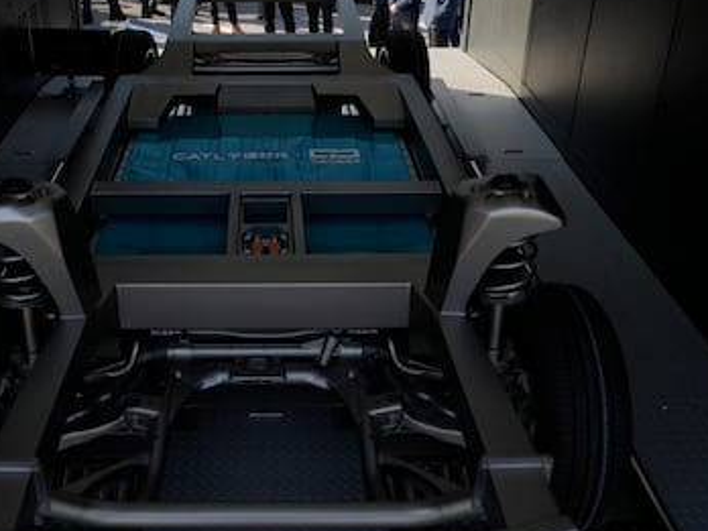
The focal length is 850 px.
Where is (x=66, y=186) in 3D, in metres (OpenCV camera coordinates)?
(-1.08, -0.30, 3.12)

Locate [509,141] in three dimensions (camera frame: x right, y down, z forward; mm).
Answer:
(1050, -846, 5872)

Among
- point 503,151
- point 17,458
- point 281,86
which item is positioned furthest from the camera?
point 503,151

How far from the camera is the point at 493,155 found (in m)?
5.62

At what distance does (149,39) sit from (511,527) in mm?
4766

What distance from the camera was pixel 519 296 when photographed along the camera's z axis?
248 cm

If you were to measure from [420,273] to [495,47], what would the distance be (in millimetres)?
5145

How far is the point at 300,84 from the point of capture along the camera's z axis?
443 centimetres

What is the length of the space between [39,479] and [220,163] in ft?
6.47

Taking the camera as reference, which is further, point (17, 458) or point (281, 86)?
point (281, 86)

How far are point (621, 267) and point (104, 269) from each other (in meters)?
2.67

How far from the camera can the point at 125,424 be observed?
265 centimetres

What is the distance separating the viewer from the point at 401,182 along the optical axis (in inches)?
133

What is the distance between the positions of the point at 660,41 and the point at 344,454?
2.75 metres

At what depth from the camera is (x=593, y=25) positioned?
17.2ft

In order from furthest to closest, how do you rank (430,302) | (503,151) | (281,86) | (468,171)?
(503,151)
(281,86)
(468,171)
(430,302)

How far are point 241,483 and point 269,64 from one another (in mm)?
3073

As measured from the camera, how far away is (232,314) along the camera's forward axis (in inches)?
103

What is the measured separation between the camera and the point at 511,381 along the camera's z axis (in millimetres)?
2631

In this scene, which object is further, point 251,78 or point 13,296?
point 251,78

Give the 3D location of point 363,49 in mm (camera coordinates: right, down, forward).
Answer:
(54, -1270, 4981)

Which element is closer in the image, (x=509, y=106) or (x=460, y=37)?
(x=509, y=106)

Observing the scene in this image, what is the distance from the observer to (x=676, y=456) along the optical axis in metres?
3.00
